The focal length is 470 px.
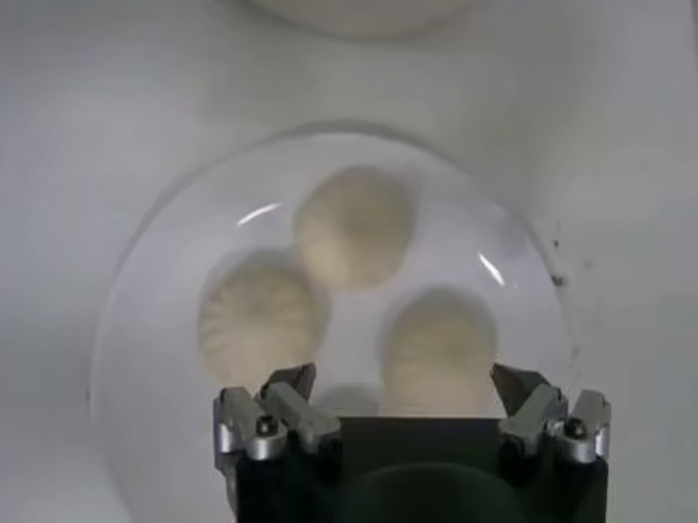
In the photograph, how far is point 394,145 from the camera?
0.319m

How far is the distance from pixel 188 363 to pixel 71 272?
0.325ft

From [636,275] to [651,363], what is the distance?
68 mm

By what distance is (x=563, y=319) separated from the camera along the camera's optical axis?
32.5 centimetres

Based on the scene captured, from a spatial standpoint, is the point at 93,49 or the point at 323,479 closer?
the point at 323,479

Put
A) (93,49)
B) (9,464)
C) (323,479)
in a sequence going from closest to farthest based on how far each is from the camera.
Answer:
(323,479) < (9,464) < (93,49)

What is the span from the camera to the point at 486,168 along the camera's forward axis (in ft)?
1.131

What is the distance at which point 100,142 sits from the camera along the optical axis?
13.17 inches

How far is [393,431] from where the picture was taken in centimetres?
15.7

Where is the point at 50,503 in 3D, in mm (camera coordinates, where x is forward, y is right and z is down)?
(303, -186, 152)

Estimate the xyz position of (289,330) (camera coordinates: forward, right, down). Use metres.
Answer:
(0.318, -0.040, 0.047)

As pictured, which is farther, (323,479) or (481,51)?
(481,51)

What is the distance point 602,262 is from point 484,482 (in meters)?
0.271

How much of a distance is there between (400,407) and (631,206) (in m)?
0.237

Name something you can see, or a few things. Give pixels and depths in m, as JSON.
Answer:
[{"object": "plate", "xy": [135, 327], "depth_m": 0.311}]

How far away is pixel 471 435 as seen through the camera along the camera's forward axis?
0.152 meters

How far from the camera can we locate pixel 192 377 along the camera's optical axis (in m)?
0.312

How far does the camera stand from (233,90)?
34.4 cm
